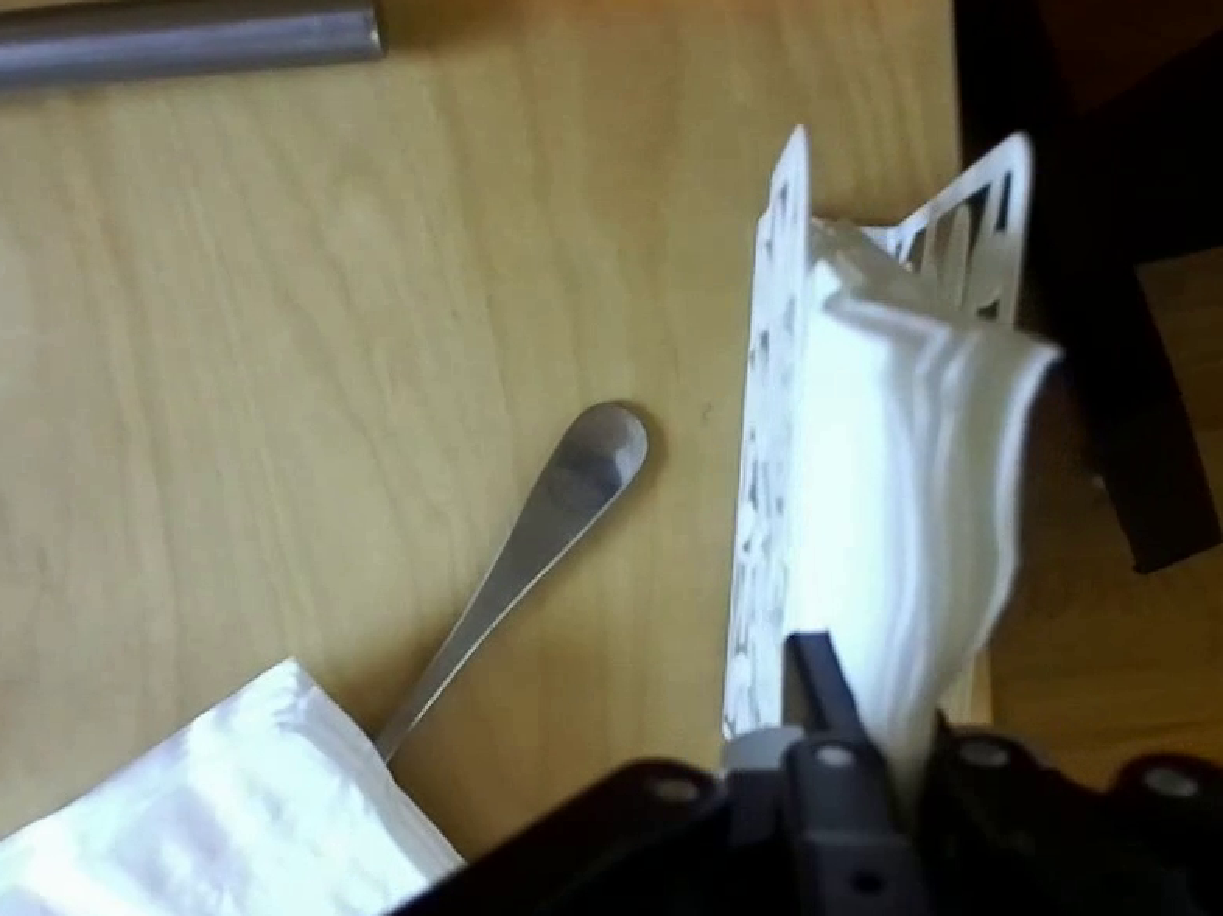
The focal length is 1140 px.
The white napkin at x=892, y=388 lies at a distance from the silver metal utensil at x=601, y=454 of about 19.8 cm.
